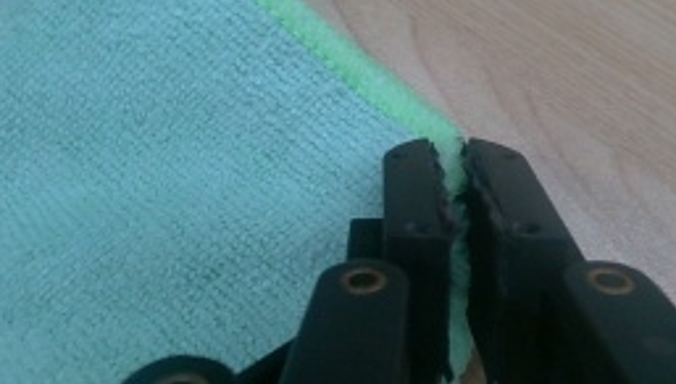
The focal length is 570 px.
What's the range from the camera to the surface at 201,72? [centimetres] A rough figure will do. Number only. 11
Is the surface at 411,238 farther from the camera than the surface at 217,156? Write 1 for yes and 0 for no. 0
Could you estimate how far the surface at 1,98 is from the camera? [centimetres] A rough figure will do. Number only. 11
Report the depth value at the surface at 98,61. [centimetres] A rough figure will do. Number only. 11
Please tell me the depth of the surface at 195,138 as seen from the camera. [centimetres] A rough figure will do. Number only. 10
Between the surface at 195,138 and the surface at 88,332, what's the distance? [centimetres] A rough figure will do. Number only. 4
What's the spatial distance between the surface at 201,72 and the surface at 411,238? [centimetres] A rough figure will do. Number only. 6
Compute the norm of the vector from the surface at 217,156 to the surface at 98,61. [centimetres] A rough figure will do. Number only. 3
